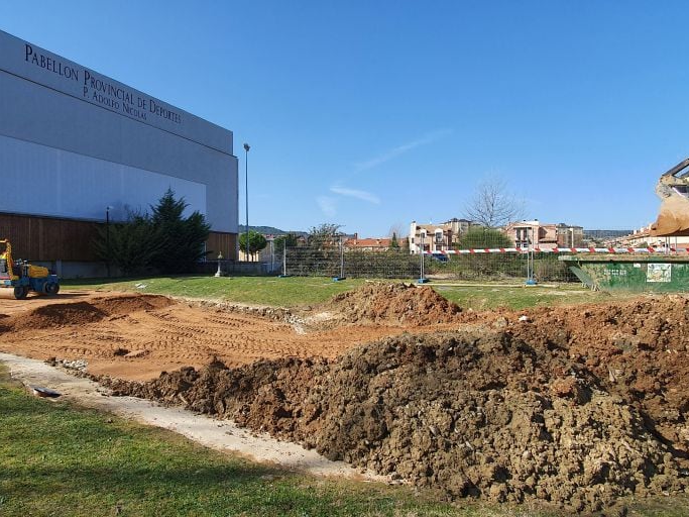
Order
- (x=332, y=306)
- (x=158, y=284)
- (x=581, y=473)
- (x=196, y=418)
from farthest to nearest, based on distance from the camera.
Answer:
1. (x=158, y=284)
2. (x=332, y=306)
3. (x=196, y=418)
4. (x=581, y=473)

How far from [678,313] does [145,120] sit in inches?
1649

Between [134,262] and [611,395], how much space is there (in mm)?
33977

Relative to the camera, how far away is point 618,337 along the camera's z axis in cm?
699

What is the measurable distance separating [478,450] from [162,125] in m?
44.4

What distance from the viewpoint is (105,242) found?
1380 inches

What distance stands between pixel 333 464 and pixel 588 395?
8.44 ft

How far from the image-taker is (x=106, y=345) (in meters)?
10.0

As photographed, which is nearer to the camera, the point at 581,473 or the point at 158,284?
the point at 581,473

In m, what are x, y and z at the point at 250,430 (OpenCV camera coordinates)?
(-0.99, 1.79, 5.22)

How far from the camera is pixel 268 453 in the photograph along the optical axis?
4632 millimetres

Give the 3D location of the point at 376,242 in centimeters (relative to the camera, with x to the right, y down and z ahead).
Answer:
(429, -222, 7347)

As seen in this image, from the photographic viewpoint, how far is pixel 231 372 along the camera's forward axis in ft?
20.9

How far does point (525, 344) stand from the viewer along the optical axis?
6.00 m

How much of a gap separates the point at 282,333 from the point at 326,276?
42.8 ft

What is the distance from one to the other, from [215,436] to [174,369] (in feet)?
10.4

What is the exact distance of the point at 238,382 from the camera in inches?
242

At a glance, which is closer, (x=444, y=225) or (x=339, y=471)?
(x=339, y=471)

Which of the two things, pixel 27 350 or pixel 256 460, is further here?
pixel 27 350

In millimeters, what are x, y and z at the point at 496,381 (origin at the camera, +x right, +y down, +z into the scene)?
(1475, 1211, 5240)

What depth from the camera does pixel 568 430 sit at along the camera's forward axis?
460cm

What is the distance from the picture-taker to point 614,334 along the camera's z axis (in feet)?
23.8

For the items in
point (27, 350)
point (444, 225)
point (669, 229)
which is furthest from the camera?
point (444, 225)
